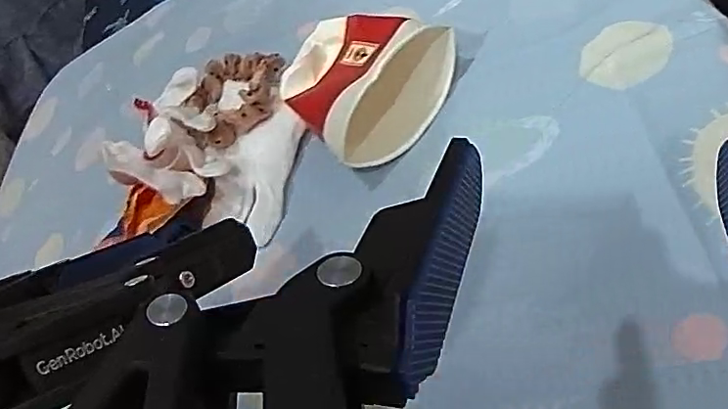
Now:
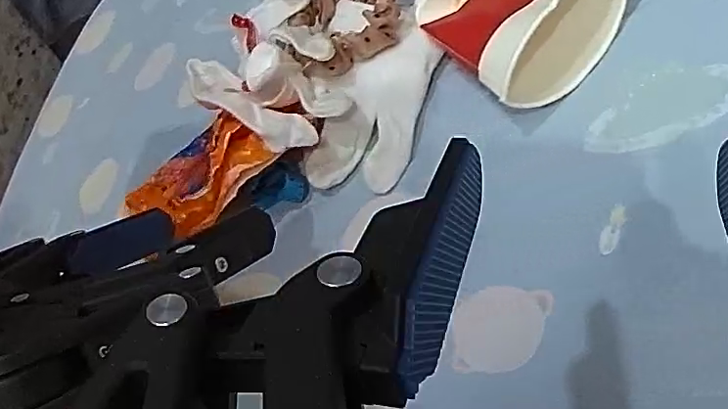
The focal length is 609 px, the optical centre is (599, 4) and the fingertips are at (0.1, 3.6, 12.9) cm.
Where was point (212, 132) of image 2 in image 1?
[127, 201]
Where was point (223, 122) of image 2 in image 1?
[133, 189]
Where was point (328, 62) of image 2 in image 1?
[212, 133]
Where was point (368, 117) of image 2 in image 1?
[249, 180]
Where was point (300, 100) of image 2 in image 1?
[191, 163]
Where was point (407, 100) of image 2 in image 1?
[278, 164]
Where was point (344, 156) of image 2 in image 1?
[235, 211]
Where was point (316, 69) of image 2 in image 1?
[206, 142]
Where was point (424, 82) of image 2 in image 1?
[292, 148]
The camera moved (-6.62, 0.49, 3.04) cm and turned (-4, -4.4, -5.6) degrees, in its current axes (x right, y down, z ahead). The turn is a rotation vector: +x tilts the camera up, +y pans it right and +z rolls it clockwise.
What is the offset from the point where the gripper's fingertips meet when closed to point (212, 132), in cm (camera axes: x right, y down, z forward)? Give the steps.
In image 1: (127, 201)
Lens distortion: too large to triangulate
Depth by eye ≈ 24.4 cm
Right of the camera ≈ -18.6 cm
Down from the camera ≈ 6.2 cm
Offset = (right, down, depth) - fingertips = (-18.6, 6.2, 24.4) - (0.1, 3.6, 12.9) = (-18.7, 2.6, 11.5) cm
Between the fingers? no
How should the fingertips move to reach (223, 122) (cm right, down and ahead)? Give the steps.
In image 1: (133, 189)
Lens distortion: too large to triangulate
Depth by eye ≈ 24.3 cm
Right of the camera ≈ -17.7 cm
Down from the camera ≈ 5.6 cm
Offset = (right, down, depth) - fingertips = (-17.7, 5.6, 24.3) - (0.1, 3.6, 12.9) = (-17.8, 2.0, 11.4) cm
Between the fingers? no
